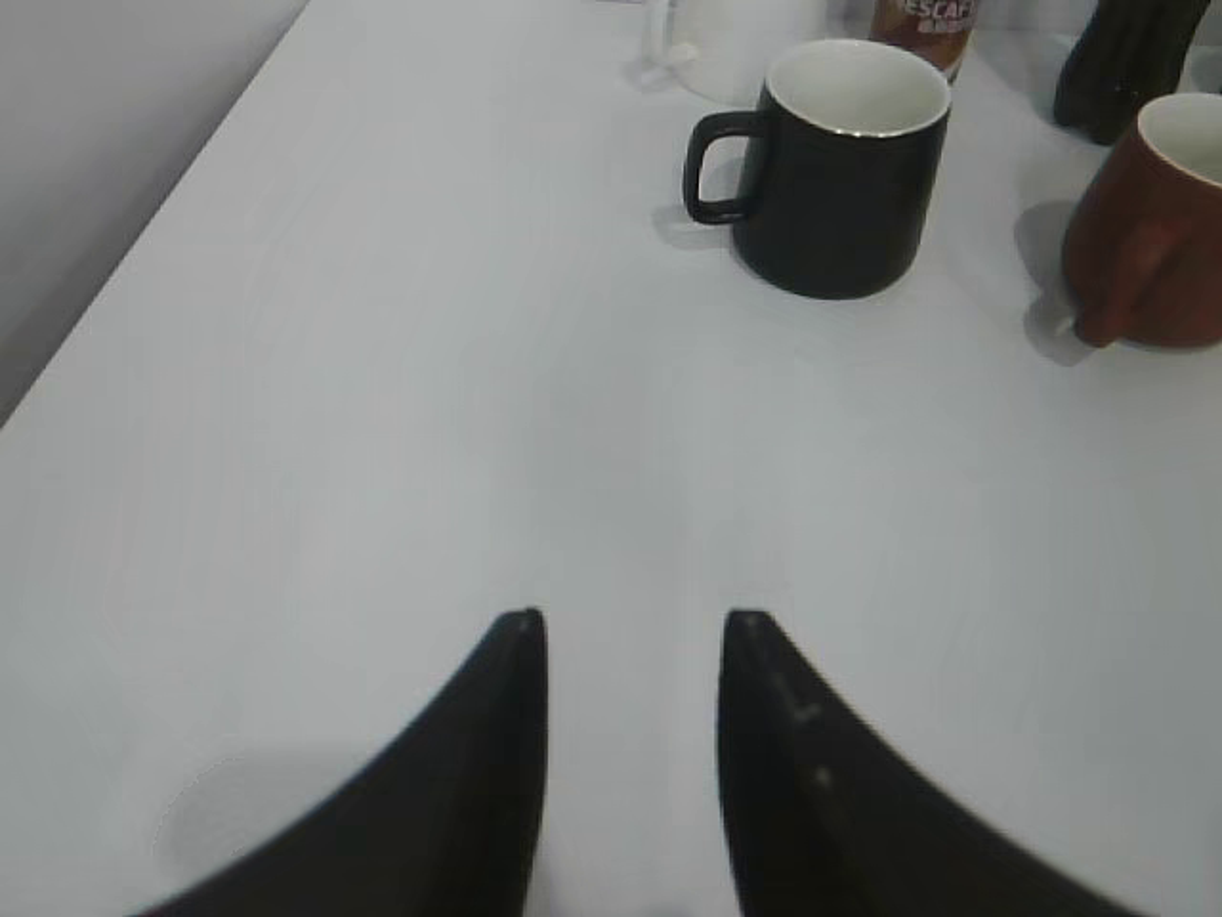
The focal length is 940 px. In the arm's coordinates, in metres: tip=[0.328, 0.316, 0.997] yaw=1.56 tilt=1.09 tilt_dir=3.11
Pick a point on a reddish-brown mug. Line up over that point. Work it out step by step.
Reddish-brown mug: at (1142, 239)
Spot straight below the gripper: below the picture
Offset right in the picture ≈ 0.213 m
Offset up in the picture ≈ 0.257 m
Picture right, in the arm's axes = (cos(yaw), sin(yaw)) = (cos(1.56), sin(1.56)) = (0.011, 1.000)
Picture up, in the arm's axes = (-sin(yaw), cos(yaw)) = (-1.000, 0.011)
Move = offset right × picture right + offset up × picture up = 0.213 × (0.011, 1.000) + 0.257 × (-1.000, 0.011) = (-0.255, 0.216) m
Target = tip + move = (0.328, 0.316) + (-0.255, 0.216) = (0.073, 0.532) m
Length of the move = √((-0.255)² + 0.216²) = 0.334 m
Lined up before moving (within 0.02 m)? 0.334 ≥ 0.02, so no
